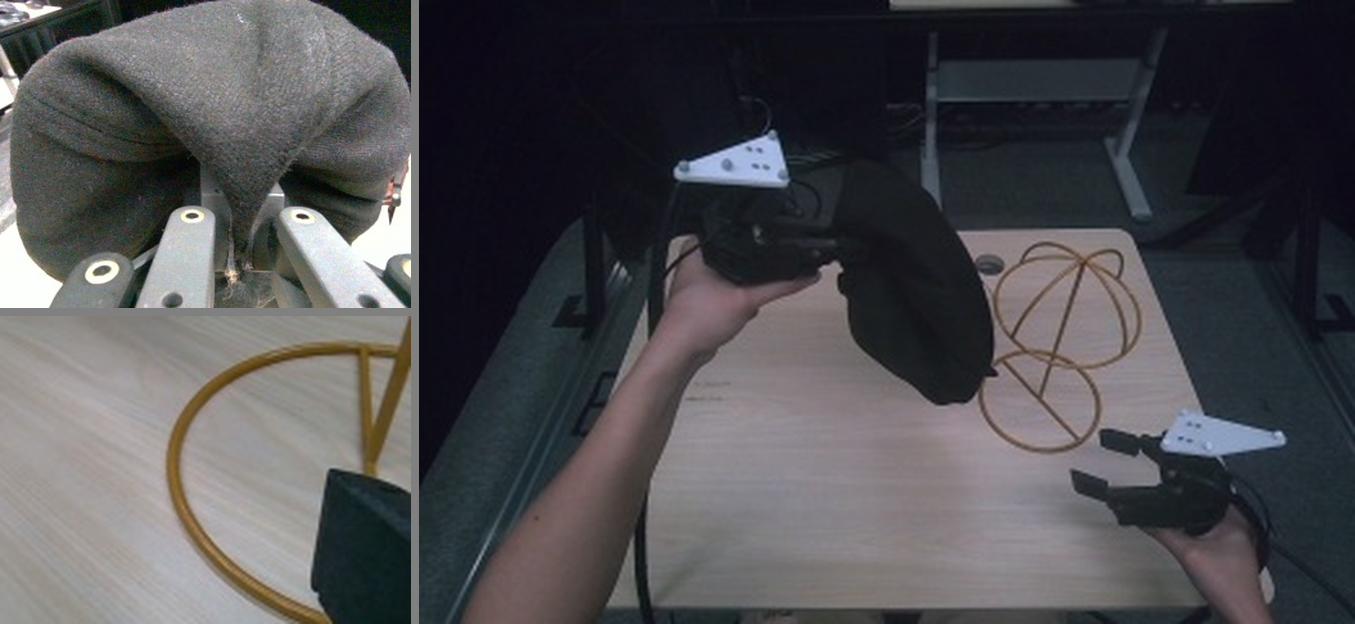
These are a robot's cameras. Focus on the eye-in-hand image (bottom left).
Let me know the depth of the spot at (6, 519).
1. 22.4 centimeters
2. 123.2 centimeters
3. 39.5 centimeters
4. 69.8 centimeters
1
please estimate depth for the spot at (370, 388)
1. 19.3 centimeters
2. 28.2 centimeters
2
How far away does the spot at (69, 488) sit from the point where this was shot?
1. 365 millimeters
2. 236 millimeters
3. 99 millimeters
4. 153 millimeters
2
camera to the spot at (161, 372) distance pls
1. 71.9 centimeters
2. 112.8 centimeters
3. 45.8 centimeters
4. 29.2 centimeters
4
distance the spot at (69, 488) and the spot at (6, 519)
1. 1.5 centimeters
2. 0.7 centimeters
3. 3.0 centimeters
3
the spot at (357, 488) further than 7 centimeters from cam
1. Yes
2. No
1
